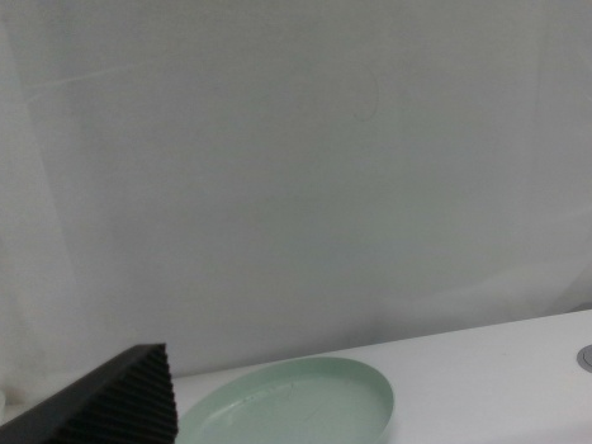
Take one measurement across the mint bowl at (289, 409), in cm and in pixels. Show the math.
Actual size ≈ 18.1 cm
Edge pixels: (193, 406), (393, 406)
Apparent size = 393 − 193 = 200 px
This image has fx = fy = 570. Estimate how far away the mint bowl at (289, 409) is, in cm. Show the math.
Depth = focal length × actual size / apparent size = 570 × 18.1 / 200 = 51.6 cm
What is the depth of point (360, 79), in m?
0.56
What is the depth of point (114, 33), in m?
0.52
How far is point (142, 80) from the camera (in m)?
0.54
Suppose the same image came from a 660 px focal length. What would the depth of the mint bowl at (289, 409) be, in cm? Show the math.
Depth = focal length × actual size / apparent size = 660 × 18.1 / 200 = 59.7 cm
